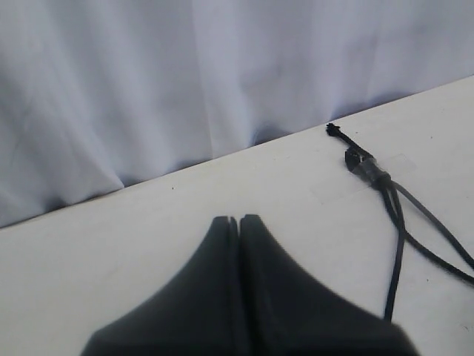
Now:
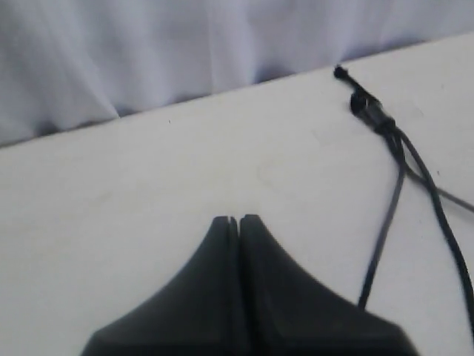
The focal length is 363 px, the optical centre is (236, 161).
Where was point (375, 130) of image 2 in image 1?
[371, 186]
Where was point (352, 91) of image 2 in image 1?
[346, 148]
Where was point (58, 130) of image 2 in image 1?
[66, 204]
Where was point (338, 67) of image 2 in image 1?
[330, 125]
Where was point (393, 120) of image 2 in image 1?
[388, 175]
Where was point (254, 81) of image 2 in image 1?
[252, 144]
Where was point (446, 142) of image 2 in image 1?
[442, 193]
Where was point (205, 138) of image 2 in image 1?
[207, 202]
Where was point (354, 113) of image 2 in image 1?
[349, 170]
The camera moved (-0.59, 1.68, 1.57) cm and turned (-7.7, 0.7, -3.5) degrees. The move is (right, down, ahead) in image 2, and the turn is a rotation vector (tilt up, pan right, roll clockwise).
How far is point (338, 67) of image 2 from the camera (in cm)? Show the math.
In image 1: (330, 125)
Lens distortion: small
Without the rotation = (330, 125) rotated by (7.7, -0.7, 3.5) degrees = (331, 81)
Shift in y = 81 − 67 = 14 px
Pixels from centre = 81 − 161 = -80 px
Depth = (focal length × move down − pixels from centre × move ahead) / shift = (363 × 1.68 − (-80) × 1.57) / 14 = (609.84 − (-125.6)) / 14 = 735.44 / 14 = 52.5 cm
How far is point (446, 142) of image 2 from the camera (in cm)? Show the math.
In image 1: (442, 193)
Lens distortion: small
Without the rotation = (442, 193) rotated by (7.7, -0.7, 3.5) degrees = (434, 156)
Shift in y = 156 − 142 = 14 px
Pixels from centre = 156 − 161 = -5 px
Depth = (focal length × move down − pixels from centre × move ahead) / shift = (363 × 1.68 − (-5) × 1.57) / 14 = (609.84 − (-7.85)) / 14 = 617.69 / 14 = 44.1 cm
